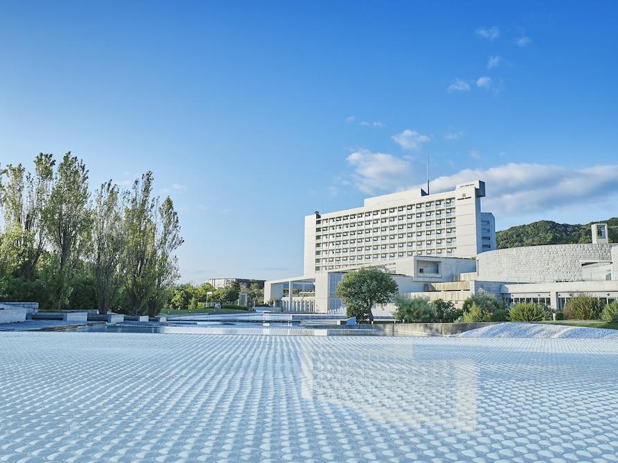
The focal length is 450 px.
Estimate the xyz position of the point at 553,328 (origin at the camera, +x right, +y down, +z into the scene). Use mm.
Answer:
(7523, 2995, 13846)

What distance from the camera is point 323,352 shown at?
8200 millimetres

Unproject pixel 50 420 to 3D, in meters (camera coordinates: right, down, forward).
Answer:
(-1.76, 1.29, 3.10)

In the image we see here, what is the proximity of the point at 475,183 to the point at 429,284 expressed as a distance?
2814 cm

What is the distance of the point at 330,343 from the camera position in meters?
10.3

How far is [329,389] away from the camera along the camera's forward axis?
4408 mm

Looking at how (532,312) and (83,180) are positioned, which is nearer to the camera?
(532,312)

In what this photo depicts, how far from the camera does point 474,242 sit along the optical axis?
243 ft

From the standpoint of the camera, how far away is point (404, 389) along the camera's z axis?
4.40 m

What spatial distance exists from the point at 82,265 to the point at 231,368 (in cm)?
1953

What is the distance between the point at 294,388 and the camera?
443 centimetres

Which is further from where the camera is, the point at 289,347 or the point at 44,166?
the point at 44,166

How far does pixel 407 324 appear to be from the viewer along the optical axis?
17.7 meters

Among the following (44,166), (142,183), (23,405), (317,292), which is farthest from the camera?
(317,292)

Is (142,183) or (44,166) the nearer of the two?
(44,166)

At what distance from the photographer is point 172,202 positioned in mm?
26958

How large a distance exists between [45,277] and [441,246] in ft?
226

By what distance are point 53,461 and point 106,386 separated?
2214mm

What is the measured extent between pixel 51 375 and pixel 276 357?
10.6ft

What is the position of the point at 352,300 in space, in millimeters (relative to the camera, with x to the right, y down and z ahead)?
(2391, 3797, 24679)

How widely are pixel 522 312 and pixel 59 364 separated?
16558mm

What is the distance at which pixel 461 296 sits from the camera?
118ft

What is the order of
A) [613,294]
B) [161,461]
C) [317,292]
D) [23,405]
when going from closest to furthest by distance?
[161,461], [23,405], [613,294], [317,292]
